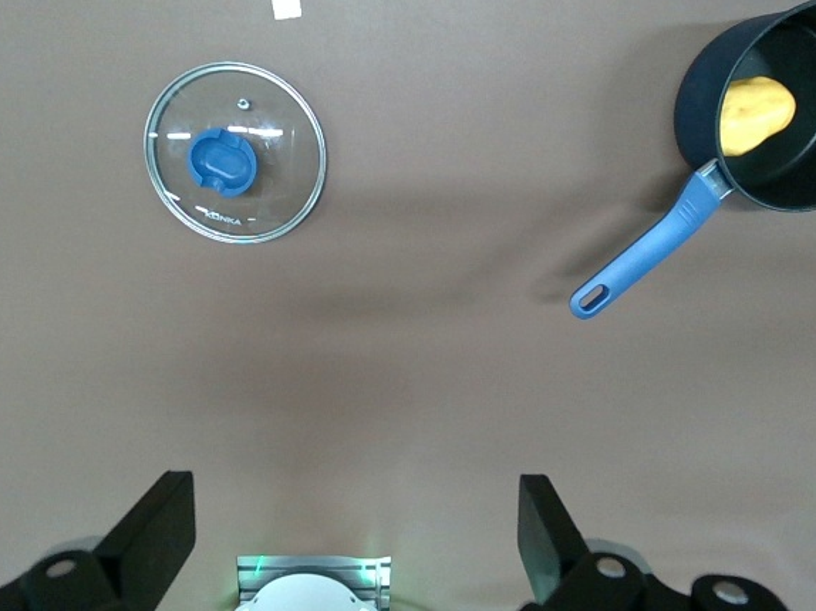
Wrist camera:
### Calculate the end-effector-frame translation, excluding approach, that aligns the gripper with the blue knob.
0.139 meters left and 0.135 meters up to line up with the blue knob.

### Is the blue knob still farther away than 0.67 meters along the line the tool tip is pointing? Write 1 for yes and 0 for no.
0

